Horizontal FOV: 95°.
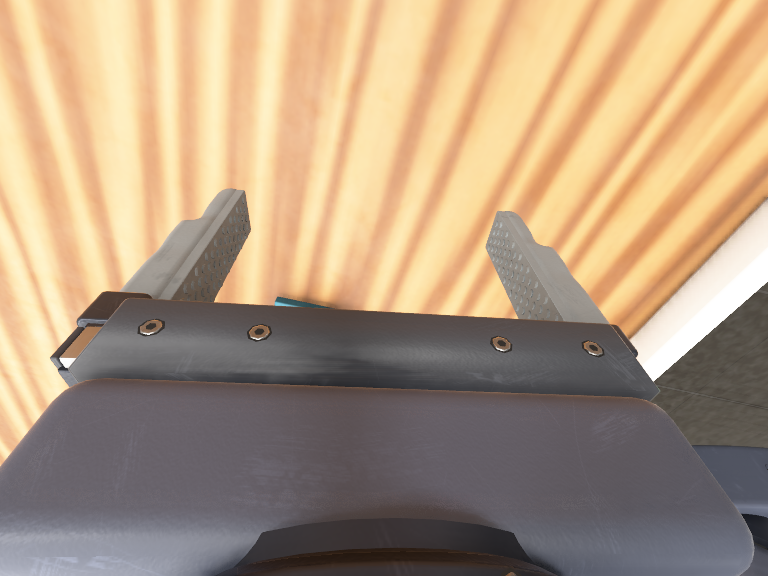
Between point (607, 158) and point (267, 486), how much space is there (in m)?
0.374

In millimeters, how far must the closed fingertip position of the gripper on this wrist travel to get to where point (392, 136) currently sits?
181

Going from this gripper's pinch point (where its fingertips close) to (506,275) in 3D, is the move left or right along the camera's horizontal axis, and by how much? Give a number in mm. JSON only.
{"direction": "right", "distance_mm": 56}

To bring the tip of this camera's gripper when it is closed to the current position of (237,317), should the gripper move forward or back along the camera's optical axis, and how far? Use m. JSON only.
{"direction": "back", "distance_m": 0.087}

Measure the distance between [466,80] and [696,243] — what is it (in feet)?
0.974

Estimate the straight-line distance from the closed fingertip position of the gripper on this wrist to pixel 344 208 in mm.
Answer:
200

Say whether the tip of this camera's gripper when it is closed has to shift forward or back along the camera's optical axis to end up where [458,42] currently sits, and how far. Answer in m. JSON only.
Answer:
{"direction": "forward", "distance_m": 0.107}

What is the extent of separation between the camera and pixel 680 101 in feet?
0.945

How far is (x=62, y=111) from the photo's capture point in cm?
30.5

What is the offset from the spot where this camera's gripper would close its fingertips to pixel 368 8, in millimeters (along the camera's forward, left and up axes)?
(96, 6, 174)

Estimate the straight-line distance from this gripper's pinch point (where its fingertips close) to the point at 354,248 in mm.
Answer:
221

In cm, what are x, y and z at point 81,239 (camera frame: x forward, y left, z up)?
(38.1, 32.8, 5.3)

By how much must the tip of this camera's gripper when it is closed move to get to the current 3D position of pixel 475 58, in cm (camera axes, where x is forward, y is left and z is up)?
(11.3, -7.6, 14.8)

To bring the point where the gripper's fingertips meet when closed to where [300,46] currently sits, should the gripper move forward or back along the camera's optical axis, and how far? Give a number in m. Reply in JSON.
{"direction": "forward", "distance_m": 0.111}

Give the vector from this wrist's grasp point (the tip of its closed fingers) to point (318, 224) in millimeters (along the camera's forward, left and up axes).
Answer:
(202, 63, 35)

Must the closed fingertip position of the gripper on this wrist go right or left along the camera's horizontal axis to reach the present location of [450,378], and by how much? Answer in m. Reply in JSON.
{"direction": "right", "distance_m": 0.018}

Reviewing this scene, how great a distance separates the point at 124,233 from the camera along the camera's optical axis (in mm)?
376

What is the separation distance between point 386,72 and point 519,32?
103mm

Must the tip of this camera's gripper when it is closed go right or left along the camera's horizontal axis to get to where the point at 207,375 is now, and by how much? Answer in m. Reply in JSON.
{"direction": "left", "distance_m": 0.026}

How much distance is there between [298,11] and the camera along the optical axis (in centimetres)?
25.9
